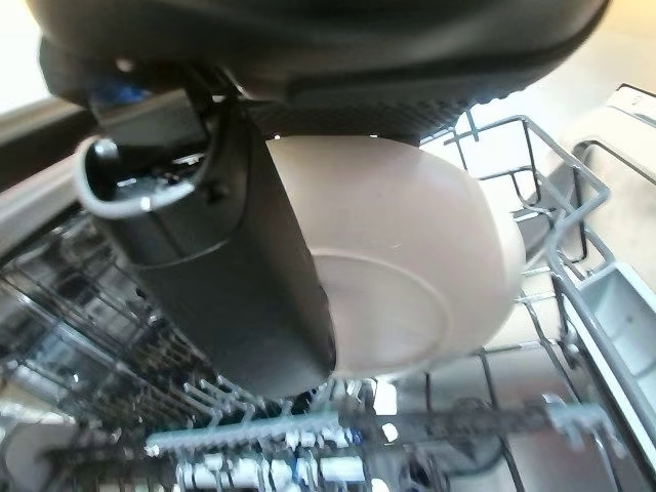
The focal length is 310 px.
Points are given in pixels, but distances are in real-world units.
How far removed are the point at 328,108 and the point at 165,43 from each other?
0.033 m

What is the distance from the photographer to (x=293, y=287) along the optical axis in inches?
3.12

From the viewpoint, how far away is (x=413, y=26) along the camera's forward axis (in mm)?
46

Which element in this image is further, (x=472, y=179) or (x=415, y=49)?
(x=472, y=179)

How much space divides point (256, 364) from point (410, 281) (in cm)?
5.6

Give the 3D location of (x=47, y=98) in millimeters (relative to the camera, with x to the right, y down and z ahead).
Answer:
(-74, -41, 82)

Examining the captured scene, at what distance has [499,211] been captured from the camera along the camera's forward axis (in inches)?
4.82

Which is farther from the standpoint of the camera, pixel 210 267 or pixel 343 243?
pixel 343 243

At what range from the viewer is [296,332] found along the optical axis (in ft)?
0.282

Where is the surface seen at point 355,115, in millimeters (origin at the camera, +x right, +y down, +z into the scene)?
(6, -33, 74)

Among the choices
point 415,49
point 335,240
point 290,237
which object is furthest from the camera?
point 335,240

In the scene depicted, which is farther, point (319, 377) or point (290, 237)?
point (319, 377)

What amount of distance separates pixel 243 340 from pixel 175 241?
0.113 feet

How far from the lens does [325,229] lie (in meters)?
0.102

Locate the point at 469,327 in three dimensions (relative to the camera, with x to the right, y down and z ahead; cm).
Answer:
(5.9, 3.0, 13.0)

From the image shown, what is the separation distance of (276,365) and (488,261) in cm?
9.0

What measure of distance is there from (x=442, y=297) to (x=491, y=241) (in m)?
0.032

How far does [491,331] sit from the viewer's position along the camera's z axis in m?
0.146

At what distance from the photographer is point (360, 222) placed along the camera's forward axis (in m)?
0.103

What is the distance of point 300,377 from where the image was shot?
0.105m

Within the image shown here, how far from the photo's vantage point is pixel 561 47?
0.171 ft

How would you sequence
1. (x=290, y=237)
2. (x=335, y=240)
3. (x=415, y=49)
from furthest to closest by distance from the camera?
(x=335, y=240) → (x=290, y=237) → (x=415, y=49)

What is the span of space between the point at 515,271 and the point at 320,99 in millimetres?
113
